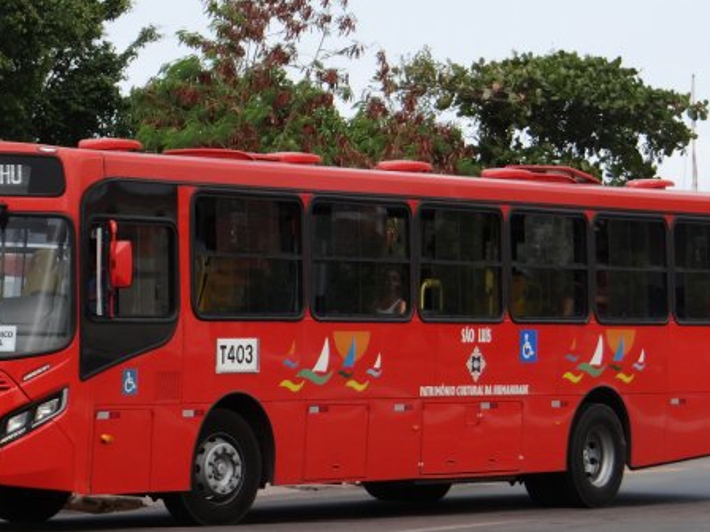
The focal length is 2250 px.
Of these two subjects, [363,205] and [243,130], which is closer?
[363,205]

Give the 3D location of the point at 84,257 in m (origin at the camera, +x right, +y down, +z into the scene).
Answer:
(-2.05, -0.07, 17.03)

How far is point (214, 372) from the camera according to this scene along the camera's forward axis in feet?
59.3

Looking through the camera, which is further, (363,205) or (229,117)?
(229,117)

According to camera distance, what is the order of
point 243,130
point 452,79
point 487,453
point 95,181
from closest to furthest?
point 95,181 → point 487,453 → point 243,130 → point 452,79

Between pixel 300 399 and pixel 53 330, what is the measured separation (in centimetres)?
275

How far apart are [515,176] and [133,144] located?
16.5 ft

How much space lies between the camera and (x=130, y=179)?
17.5 metres

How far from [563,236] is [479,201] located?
4.12ft

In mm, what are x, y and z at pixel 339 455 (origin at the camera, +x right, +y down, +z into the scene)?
(-128, 1612, 19142)

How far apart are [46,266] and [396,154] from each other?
2358 cm

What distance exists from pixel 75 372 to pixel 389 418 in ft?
12.3

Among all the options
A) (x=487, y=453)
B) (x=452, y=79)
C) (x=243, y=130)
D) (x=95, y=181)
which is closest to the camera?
(x=95, y=181)

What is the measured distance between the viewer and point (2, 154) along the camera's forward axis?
56.2ft

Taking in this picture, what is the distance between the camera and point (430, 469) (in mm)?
20008

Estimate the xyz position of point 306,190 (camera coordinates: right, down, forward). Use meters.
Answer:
(-0.41, -0.64, 18.96)

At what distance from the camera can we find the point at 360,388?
19.4 meters

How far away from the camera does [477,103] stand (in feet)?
185

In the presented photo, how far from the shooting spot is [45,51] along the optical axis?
1526 inches

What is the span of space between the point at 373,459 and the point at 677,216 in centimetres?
516

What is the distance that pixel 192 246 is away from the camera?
58.9ft

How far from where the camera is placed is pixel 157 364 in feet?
57.7

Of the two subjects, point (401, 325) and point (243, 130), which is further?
point (243, 130)
